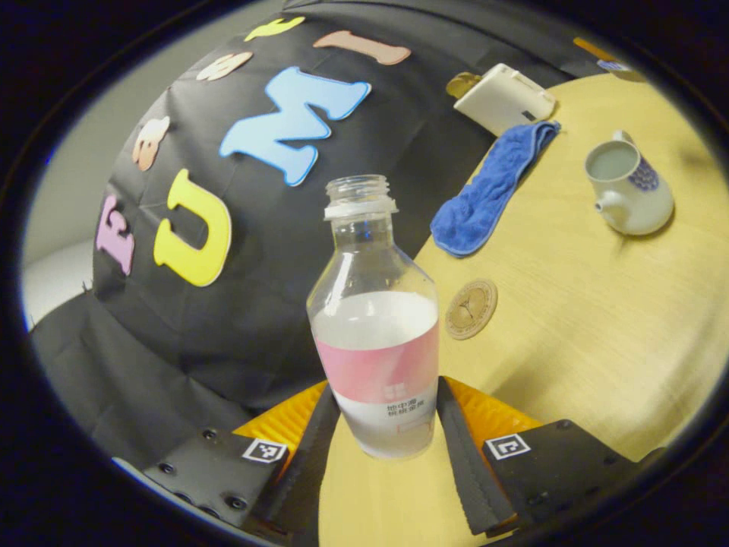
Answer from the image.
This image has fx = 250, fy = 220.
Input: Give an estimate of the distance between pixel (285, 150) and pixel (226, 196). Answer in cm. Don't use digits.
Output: twenty-one centimetres
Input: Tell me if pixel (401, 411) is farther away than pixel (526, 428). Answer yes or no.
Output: yes
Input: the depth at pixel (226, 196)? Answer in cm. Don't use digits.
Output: fifty-five centimetres
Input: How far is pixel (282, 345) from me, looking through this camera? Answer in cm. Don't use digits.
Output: seventy-one centimetres
